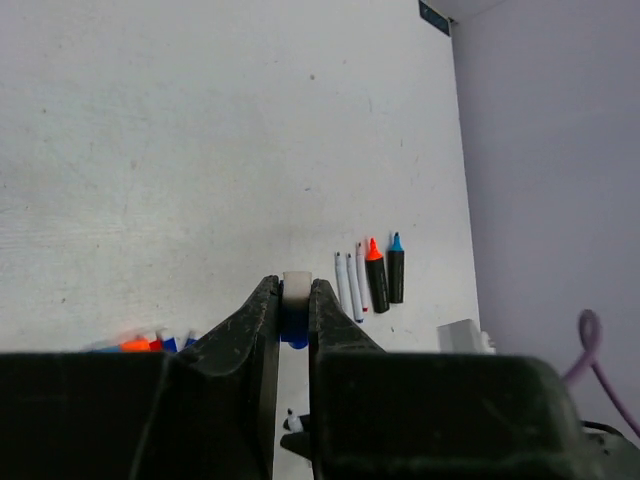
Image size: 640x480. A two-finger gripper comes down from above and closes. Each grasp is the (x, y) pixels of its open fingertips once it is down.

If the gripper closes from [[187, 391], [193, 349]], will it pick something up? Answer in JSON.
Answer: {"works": false, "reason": "misses"}

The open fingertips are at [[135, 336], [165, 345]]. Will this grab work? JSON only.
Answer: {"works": false, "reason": "too_narrow"}

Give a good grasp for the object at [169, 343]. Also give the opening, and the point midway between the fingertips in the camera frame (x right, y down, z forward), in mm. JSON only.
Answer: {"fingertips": [[148, 357], [153, 324]], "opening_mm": 26, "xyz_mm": [-131, 79, 317]}

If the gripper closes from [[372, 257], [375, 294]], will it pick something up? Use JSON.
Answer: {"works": false, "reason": "too_narrow"}

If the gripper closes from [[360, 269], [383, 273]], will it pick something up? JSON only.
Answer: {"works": true}

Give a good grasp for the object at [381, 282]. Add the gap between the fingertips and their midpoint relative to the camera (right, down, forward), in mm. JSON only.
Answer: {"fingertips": [[356, 271], [382, 245]], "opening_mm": 66, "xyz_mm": [75, 19, 518]}

